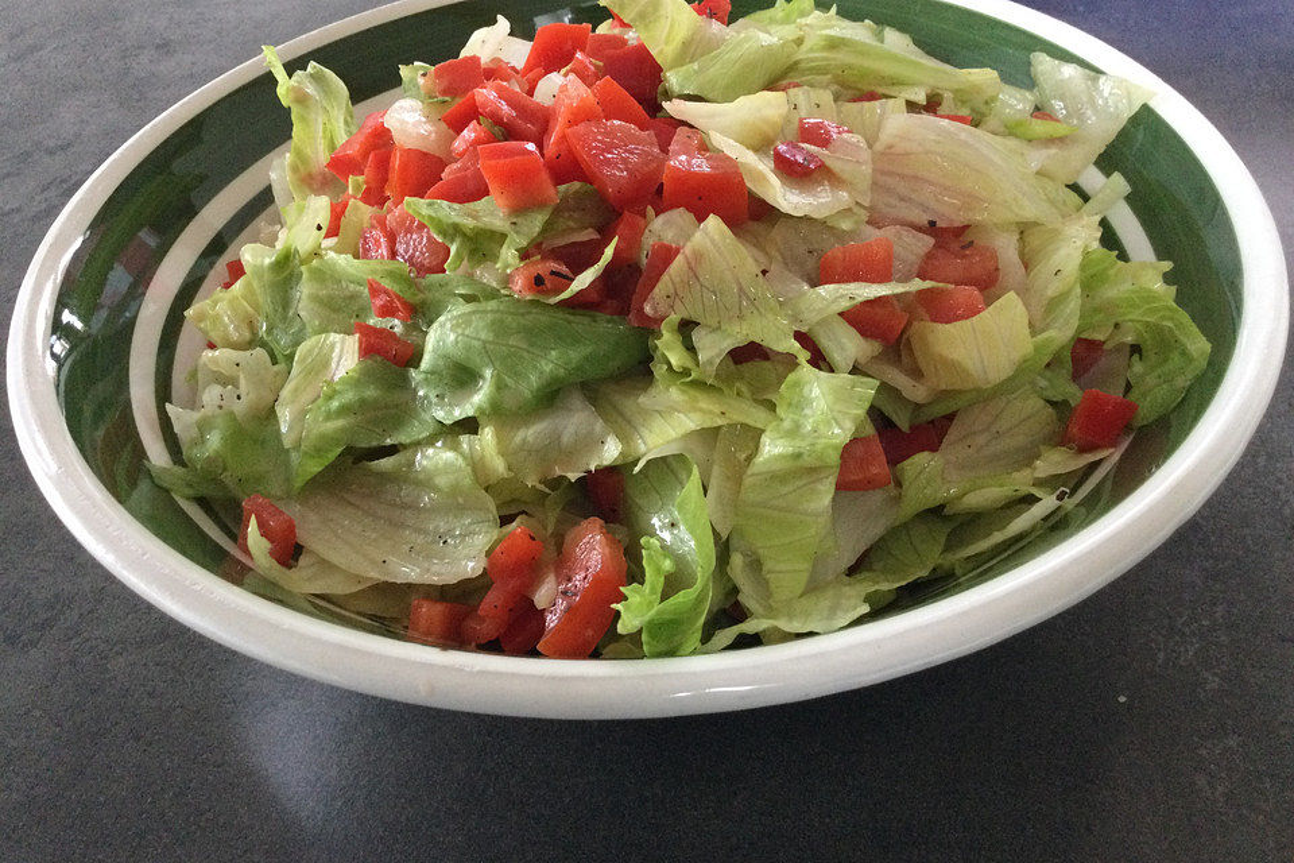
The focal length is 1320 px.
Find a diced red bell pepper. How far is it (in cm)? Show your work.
Location: (584, 591)
Edge pixels: (565, 658), (601, 519)
Apparent size = √((601 - 565)² + (658 - 519)²) = 144 px
Real size ≈ 3.0 cm
Depth = focal length × real size / apparent size = 1320 × 3.0 / 144 = 27.5 cm
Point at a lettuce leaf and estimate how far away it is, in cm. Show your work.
Location: (519, 355)
Edge pixels: (419, 371), (646, 339)
Apparent size = √((646 - 419)² + (371 - 339)²) = 229 px
Real size ≈ 5.1 cm
Depth = focal length × real size / apparent size = 1320 × 5.1 / 229 = 29.4 cm
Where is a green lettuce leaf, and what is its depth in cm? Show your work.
Location: (793, 486)
Edge pixels: (752, 610), (830, 375)
Apparent size = √((830 - 752)² + (610 - 375)²) = 248 px
Real size ≈ 5.2 cm
Depth = focal length × real size / apparent size = 1320 × 5.2 / 248 = 27.7 cm
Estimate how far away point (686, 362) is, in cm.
28.6
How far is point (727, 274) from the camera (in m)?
0.290
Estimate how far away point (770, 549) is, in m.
0.284
